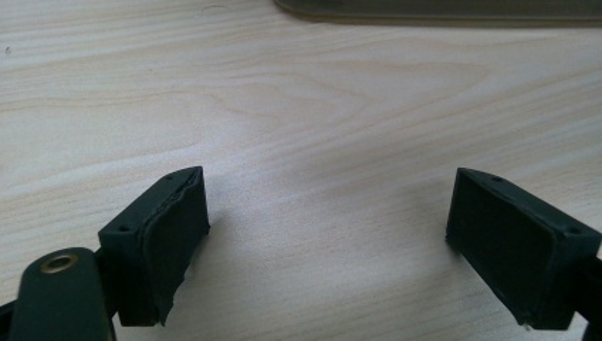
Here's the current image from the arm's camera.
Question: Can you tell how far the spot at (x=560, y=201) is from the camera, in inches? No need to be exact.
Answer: 4 inches from the camera.

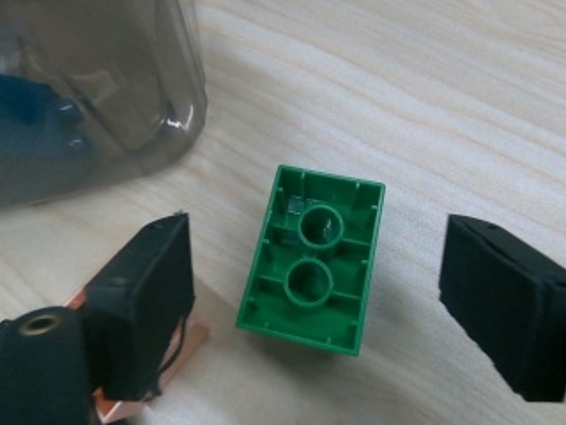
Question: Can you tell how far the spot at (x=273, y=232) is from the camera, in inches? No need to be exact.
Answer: 4 inches from the camera.

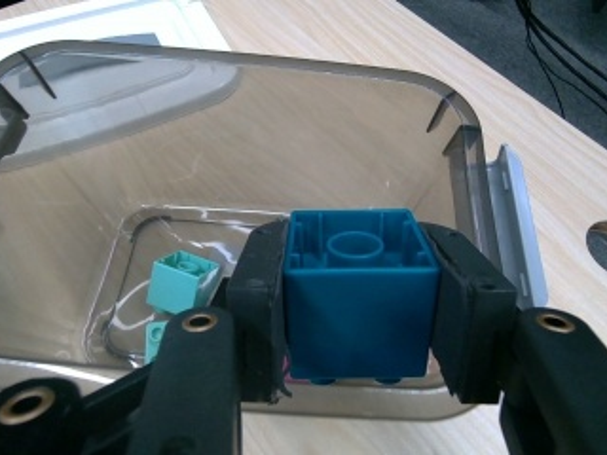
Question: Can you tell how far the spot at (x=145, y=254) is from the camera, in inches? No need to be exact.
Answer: 12 inches from the camera.

